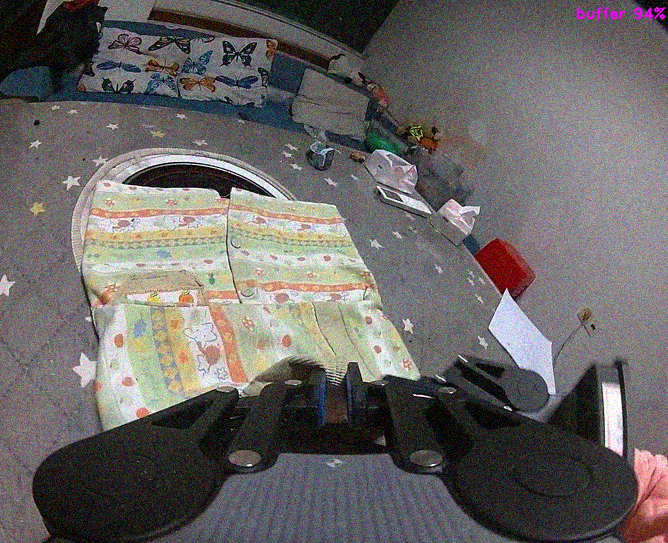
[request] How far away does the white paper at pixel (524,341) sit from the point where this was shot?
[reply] ~0.56m.
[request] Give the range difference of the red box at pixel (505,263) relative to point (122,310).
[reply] ~1.27m.
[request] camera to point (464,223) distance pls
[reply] ~0.65m.
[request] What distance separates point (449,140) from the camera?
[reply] ~1.97m.
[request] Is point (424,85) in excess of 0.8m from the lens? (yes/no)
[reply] Yes.
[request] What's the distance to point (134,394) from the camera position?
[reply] ~0.16m.
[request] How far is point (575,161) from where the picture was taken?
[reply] ~1.32m.
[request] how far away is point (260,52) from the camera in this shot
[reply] ~1.44m.
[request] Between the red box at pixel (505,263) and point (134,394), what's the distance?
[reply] ~1.66m.
